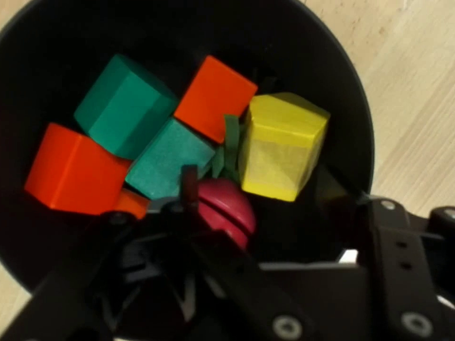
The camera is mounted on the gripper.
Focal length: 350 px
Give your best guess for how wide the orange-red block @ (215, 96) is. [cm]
~2.7 cm.
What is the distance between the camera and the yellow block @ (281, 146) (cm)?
~15.0 cm.
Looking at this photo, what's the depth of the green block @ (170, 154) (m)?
~0.164 m.
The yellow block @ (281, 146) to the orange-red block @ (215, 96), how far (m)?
~0.038 m.
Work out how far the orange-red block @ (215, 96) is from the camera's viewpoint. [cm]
~15.9 cm.
